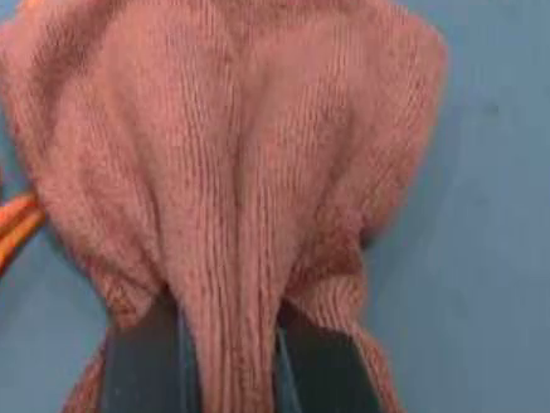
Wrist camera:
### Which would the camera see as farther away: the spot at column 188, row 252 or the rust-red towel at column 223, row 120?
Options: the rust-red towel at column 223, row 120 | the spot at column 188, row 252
the rust-red towel at column 223, row 120

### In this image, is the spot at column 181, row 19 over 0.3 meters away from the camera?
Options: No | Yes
No

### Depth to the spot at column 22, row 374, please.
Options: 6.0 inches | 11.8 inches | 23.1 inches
6.0 inches

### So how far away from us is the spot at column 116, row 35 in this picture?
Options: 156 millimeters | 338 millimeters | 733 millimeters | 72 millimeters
156 millimeters

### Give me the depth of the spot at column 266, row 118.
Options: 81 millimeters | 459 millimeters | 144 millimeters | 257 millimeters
144 millimeters

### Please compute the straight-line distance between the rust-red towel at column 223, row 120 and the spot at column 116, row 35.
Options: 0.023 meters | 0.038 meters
0.038 meters

